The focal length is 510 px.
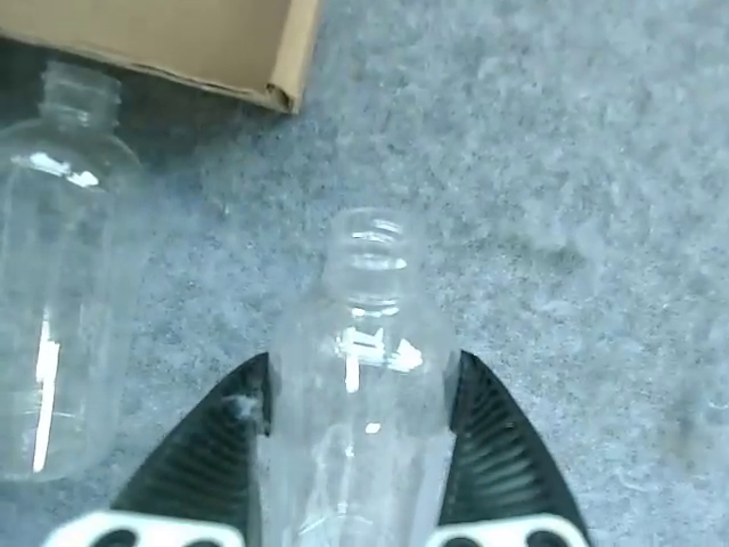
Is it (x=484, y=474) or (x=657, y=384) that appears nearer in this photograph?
(x=484, y=474)

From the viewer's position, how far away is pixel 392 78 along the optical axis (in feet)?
0.526

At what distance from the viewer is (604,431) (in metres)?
0.189

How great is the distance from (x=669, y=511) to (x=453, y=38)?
0.625 feet

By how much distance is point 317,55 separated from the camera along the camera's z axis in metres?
0.158

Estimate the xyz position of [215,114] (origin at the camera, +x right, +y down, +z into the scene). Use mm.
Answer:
(-50, -49, 158)

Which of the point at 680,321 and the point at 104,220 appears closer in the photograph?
the point at 104,220

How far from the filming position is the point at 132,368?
17.0 centimetres

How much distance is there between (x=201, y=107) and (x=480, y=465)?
130 millimetres

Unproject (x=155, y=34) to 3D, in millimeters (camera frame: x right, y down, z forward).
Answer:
(-65, -70, 151)

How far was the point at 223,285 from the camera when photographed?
0.167 metres

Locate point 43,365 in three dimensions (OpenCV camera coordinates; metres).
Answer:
(-0.108, 0.030, 0.167)

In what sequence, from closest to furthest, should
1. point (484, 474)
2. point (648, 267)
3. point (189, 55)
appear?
point (484, 474), point (189, 55), point (648, 267)

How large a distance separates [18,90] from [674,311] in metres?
0.224

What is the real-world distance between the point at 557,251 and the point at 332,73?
9.4cm

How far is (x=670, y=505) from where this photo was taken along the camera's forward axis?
0.197m

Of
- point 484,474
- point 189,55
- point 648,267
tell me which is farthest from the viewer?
point 648,267

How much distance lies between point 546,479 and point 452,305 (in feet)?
0.305

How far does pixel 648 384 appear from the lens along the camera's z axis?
18.6cm

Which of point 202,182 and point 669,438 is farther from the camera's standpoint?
point 669,438

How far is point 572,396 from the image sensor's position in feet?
0.607

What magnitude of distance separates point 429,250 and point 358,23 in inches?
2.90

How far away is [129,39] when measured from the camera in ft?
0.496
